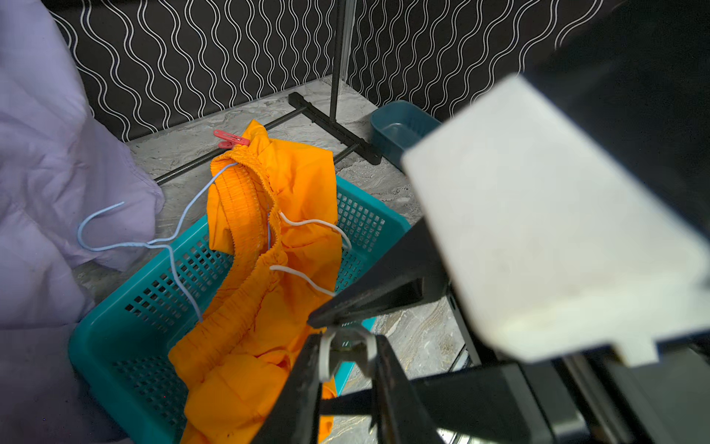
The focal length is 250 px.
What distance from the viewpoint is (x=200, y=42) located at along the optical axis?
545 mm

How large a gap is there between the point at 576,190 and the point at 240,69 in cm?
75.6

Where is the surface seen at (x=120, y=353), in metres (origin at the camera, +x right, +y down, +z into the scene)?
(-0.250, 0.144, 0.269)

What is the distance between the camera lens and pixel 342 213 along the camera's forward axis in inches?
17.47

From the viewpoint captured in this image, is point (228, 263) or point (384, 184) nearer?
point (228, 263)

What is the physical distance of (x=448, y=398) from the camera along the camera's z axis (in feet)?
0.316

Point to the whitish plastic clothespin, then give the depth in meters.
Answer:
[324,356], 0.086 meters

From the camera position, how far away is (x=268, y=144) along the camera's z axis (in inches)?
15.58

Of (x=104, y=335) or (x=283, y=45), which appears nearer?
(x=104, y=335)

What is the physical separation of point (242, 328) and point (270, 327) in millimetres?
28

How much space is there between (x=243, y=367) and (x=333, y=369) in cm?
19.3

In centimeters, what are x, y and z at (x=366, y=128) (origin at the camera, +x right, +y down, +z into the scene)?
(4.5, -21.6, 68.9)

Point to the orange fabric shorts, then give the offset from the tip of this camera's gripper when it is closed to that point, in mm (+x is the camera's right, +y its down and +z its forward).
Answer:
(300, 184), offset (-78, -91, 293)

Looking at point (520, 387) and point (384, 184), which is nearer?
point (520, 387)

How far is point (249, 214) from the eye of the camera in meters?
0.349

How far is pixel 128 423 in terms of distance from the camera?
217 millimetres

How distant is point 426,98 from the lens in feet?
2.268

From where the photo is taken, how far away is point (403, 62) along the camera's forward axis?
0.692 metres

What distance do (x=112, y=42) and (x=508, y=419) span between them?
70.7cm
